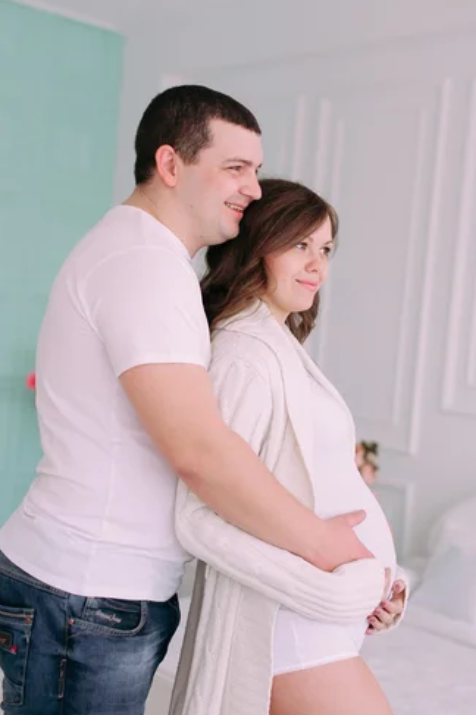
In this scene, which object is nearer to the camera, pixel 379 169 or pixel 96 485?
pixel 96 485

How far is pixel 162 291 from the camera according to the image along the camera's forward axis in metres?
1.36

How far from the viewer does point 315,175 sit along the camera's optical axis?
4.49 m

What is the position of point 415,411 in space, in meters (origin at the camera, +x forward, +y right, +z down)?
(4.04, 0.68, 0.21)

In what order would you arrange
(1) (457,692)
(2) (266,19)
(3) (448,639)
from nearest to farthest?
(1) (457,692) < (3) (448,639) < (2) (266,19)

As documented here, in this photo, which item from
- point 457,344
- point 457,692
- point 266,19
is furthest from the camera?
point 266,19

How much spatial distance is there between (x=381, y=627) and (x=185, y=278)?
0.61 meters

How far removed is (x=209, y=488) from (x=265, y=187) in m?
0.59

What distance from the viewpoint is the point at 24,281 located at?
16.5ft

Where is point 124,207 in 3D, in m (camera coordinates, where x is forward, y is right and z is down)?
(1.50, -0.16, -0.21)

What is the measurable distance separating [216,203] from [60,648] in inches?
26.1

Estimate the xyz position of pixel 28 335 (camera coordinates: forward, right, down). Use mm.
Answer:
(5057, -1002, -105)

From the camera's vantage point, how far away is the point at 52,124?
5.08 m

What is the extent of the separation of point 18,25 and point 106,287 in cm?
391

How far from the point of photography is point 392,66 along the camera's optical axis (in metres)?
4.19

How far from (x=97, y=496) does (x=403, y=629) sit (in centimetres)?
189

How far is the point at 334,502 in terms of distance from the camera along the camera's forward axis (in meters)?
1.56

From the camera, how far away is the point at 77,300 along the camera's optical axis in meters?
1.43

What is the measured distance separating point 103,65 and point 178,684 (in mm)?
4169

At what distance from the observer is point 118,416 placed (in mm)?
1429

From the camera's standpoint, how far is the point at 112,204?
5374 millimetres

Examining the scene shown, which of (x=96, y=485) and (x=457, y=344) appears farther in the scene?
(x=457, y=344)
